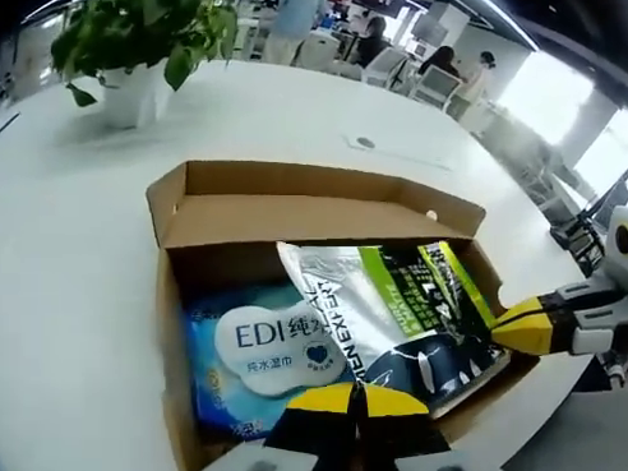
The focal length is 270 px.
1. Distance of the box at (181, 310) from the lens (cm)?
I'd say 17.5 cm.
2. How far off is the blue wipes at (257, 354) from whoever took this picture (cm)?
Somewhere near 17.9 cm.
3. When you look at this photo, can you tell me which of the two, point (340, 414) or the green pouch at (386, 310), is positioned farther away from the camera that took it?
the green pouch at (386, 310)
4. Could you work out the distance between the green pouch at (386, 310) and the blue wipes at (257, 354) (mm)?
Best guess: 99 mm.
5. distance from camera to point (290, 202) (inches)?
The depth is 11.7 in.
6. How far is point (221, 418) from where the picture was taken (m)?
About 0.142 m from the camera.
